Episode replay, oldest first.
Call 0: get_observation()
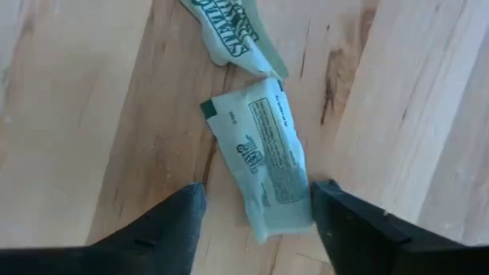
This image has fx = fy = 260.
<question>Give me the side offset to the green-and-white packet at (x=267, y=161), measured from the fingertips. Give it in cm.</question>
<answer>0.3 cm to the right.</answer>
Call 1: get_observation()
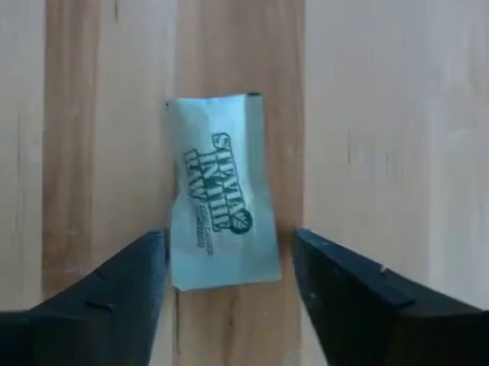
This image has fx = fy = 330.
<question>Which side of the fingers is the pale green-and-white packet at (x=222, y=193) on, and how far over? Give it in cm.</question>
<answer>0.4 cm to the left.</answer>
